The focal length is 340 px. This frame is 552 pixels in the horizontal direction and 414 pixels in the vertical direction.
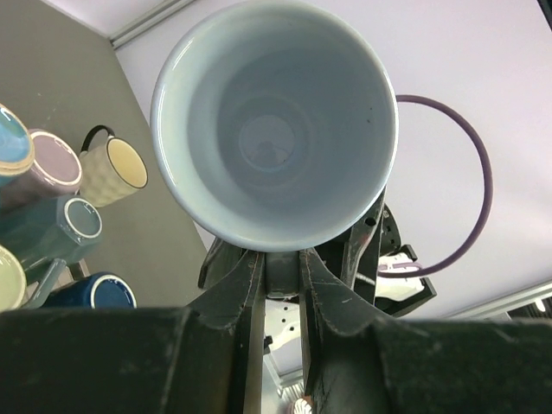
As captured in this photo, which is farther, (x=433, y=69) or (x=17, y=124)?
(x=433, y=69)

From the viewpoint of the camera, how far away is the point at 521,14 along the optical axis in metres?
0.746

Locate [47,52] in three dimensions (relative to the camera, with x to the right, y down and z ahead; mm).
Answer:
(-411, -278, 606)

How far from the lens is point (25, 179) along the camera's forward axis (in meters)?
0.359

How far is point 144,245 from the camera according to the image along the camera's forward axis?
2.064ft

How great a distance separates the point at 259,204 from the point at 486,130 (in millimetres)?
837

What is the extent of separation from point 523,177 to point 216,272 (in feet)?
2.820

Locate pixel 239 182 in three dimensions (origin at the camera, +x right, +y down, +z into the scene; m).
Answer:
(-0.015, -0.010, 0.141)

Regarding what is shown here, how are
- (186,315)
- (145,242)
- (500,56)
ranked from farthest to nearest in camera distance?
(500,56) → (145,242) → (186,315)

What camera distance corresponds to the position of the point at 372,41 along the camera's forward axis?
80.3 cm

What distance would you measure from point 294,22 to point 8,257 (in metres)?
0.317

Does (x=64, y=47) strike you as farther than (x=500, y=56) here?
No

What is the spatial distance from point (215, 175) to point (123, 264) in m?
0.488

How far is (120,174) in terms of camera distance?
0.504m

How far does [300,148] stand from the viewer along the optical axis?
0.471ft

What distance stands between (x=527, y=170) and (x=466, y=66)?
0.281m

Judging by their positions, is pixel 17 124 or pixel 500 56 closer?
pixel 17 124

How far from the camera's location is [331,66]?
0.119 meters

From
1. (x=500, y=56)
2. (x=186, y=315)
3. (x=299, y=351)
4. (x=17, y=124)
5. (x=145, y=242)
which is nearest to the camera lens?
(x=186, y=315)

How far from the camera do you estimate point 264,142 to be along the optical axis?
0.145 m

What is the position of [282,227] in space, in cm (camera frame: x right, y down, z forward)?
(0.2, 0.7, 12.3)

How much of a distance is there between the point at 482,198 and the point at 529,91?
262 mm

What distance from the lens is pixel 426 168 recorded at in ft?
2.663
